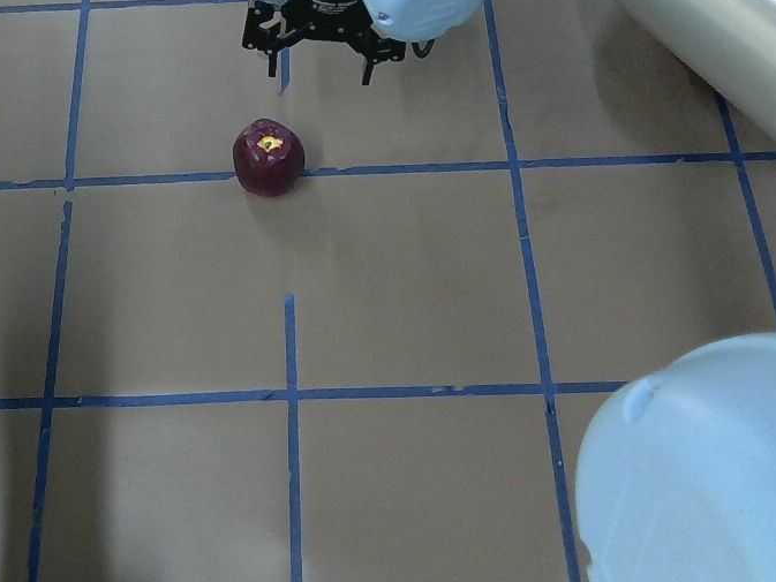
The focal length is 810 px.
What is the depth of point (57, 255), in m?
0.863
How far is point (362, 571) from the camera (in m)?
0.716
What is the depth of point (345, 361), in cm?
79.7
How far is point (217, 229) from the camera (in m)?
0.864
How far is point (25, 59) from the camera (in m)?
0.965
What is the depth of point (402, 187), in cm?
87.0
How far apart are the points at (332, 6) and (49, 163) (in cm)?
41.1
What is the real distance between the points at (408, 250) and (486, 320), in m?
0.104
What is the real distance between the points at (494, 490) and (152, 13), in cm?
65.2
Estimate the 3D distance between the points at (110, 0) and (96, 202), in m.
0.271
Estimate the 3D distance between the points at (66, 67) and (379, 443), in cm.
54.9
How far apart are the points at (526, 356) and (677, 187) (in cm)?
25.4
